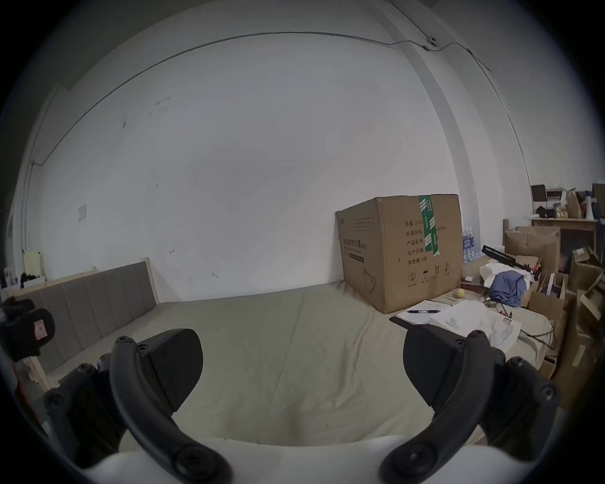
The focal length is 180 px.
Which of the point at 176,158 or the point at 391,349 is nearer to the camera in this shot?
the point at 391,349

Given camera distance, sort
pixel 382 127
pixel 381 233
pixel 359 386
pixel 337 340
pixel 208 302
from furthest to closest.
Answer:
pixel 382 127 → pixel 208 302 → pixel 381 233 → pixel 337 340 → pixel 359 386

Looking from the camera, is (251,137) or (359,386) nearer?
(359,386)

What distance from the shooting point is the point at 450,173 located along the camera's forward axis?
4.542ft

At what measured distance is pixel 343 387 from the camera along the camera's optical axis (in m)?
0.356

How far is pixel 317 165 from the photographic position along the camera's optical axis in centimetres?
124.1

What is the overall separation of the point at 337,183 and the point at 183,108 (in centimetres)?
150.8

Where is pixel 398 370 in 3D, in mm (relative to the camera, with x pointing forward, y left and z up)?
(368, -261, -345)

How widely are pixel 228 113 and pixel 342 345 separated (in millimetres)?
1662

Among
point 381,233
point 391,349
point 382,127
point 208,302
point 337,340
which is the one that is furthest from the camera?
point 382,127

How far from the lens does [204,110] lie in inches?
43.97

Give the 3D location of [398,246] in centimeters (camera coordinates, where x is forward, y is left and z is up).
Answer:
(68.3, -39.3, -1.8)

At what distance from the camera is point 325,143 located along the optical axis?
4.059 feet

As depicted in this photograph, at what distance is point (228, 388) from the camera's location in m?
0.369

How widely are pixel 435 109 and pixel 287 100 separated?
1.680 m

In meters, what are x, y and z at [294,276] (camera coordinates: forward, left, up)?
(1.265, 0.059, -0.239)

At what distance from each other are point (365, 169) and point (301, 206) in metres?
0.578

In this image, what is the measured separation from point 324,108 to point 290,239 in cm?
109.3

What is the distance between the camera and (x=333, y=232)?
1.282 m

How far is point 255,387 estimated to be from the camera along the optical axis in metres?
0.378

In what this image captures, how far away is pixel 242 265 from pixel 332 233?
2.222 ft

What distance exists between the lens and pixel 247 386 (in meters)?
0.380

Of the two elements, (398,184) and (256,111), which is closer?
(256,111)
